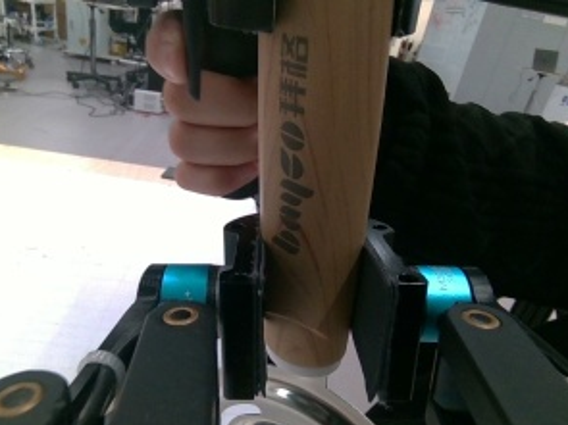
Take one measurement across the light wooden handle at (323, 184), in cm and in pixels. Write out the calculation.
Real size: about 2.3 cm
Edges: (260, 184), (372, 184)
Apparent size = 372 - 260 = 112 px
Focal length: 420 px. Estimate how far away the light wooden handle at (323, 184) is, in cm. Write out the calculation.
Depth = focal length * real size / apparent size = 420 * 2.3 / 112 = 8.6 cm
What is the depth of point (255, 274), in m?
0.08
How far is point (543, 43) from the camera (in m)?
3.35
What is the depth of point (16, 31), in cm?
409.7
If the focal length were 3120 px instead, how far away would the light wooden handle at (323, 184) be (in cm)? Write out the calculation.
Depth = focal length * real size / apparent size = 3120 * 2.3 / 112 = 64.1 cm
